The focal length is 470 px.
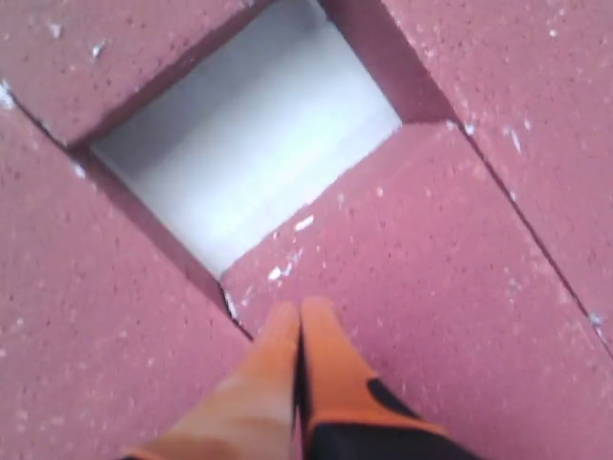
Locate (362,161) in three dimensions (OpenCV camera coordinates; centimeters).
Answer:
(2.8, -2.4, 22.8)

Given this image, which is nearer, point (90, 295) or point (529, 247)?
point (90, 295)

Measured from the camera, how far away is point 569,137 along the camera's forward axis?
0.671 ft

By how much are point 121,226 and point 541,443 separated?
0.717ft

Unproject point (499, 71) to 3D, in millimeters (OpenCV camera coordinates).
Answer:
(78, -56, 192)

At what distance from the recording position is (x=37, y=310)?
0.161 metres

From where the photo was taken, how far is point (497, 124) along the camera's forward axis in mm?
195

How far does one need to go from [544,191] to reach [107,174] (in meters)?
0.183

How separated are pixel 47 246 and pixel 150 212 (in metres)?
0.056

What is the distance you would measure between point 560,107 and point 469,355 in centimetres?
11.3

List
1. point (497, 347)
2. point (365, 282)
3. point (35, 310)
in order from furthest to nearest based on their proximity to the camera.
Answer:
point (497, 347), point (365, 282), point (35, 310)

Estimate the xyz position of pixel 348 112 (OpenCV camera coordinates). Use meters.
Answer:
(0.021, -0.047, 0.229)

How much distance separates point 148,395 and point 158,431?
0.015m

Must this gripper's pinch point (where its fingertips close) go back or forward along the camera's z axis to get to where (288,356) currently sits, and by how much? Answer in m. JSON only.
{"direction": "back", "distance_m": 0.033}

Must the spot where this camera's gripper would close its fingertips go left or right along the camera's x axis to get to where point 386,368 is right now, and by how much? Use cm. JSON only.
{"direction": "right", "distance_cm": 3.5}

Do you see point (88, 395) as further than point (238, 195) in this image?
No

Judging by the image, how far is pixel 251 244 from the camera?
0.226m

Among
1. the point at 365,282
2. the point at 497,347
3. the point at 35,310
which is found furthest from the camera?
the point at 497,347

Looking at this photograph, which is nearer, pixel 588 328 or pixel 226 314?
pixel 226 314

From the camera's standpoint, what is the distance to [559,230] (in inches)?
8.32

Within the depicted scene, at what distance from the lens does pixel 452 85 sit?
0.187 m

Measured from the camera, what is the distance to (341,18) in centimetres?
21.0

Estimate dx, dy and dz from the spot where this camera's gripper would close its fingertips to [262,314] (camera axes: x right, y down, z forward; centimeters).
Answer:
(-1.6, 0.9, 6.2)

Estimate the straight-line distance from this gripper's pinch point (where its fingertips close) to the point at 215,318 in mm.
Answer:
67

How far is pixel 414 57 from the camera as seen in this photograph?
185 millimetres

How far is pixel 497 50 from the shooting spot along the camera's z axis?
190 millimetres

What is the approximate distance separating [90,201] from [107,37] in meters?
0.054
